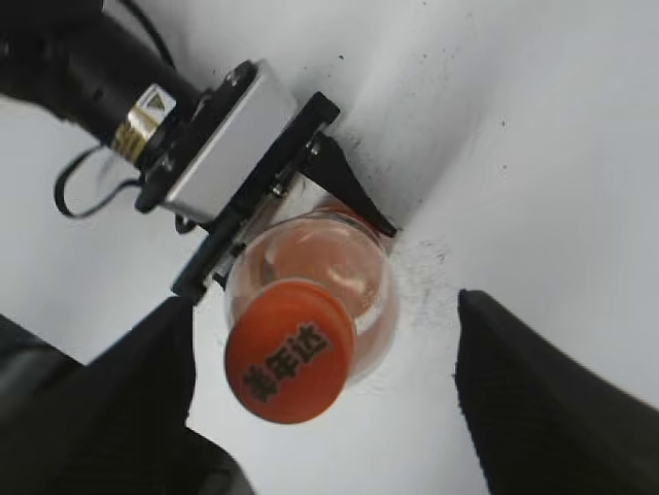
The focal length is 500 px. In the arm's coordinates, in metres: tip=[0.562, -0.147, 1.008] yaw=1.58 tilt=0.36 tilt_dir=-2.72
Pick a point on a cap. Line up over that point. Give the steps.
Cap: pixel (288, 353)
Going straight down, the gripper lands at: (327, 334)
Error right in the image ≈ -0.007 m
Error up in the image ≈ -0.001 m
Image right, in the arm's axes = (cos(yaw), sin(yaw)) = (cos(1.58), sin(1.58)) = (-0.009, 1.000)
Image up, in the arm's axes = (-sin(yaw), cos(yaw)) = (-1.000, -0.009)
Move = error right · image right + error up · image up = -0.007 · (-0.009, 1.000) + (-0.001) · (-1.000, -0.009) = (0.001, -0.007) m
Goal = tip + move = (0.562, -0.147) + (0.001, -0.007) = (0.563, -0.154) m
Distance to move = √(0.001² + (-0.007)²) = 0.007 m
Lined up before the move (within 0.02 m)? 0.007 < 0.02, so yes
